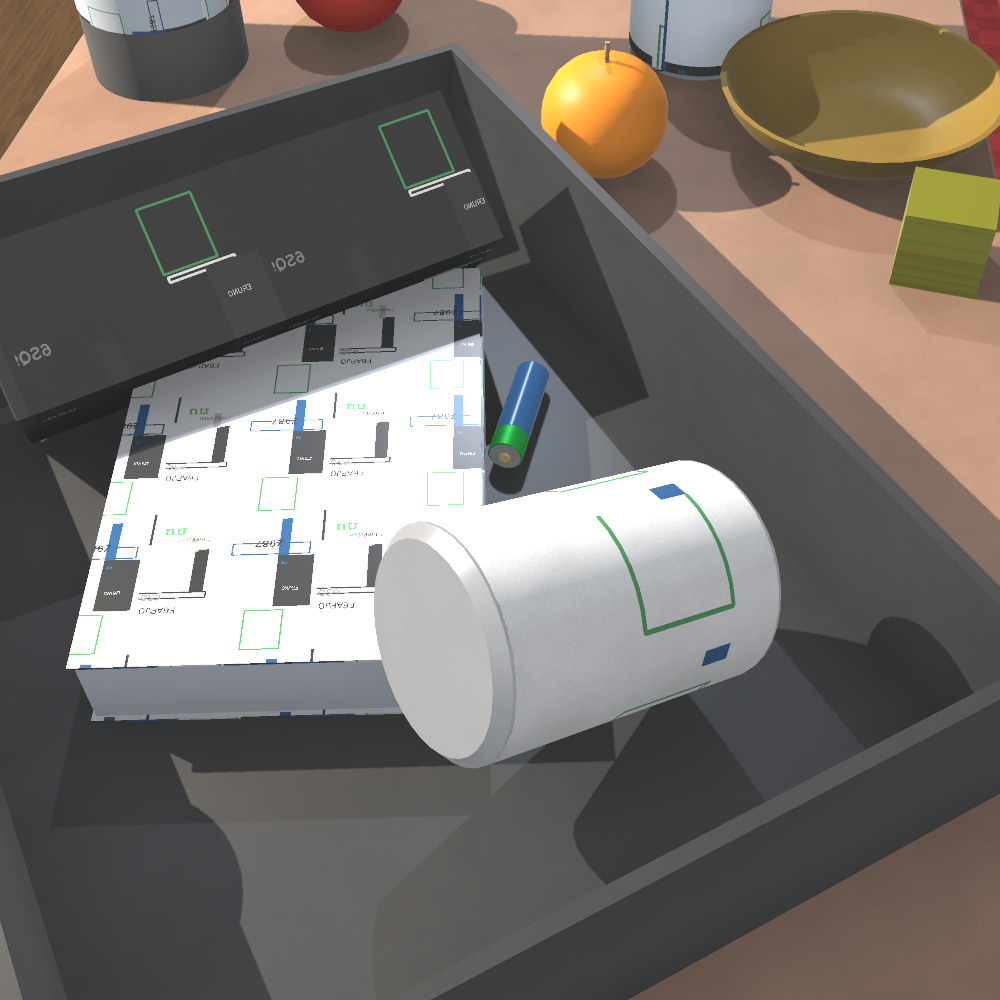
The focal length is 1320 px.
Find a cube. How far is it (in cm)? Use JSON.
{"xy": [946, 232], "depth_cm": 58.2}
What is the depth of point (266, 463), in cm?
49.5
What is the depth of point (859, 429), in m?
0.550
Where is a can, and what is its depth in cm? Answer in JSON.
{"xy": [573, 607], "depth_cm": 36.8}
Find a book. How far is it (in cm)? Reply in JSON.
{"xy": [280, 511], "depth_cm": 47.9}
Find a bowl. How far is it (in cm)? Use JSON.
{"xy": [862, 93], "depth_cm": 71.1}
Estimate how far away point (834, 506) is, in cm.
45.9
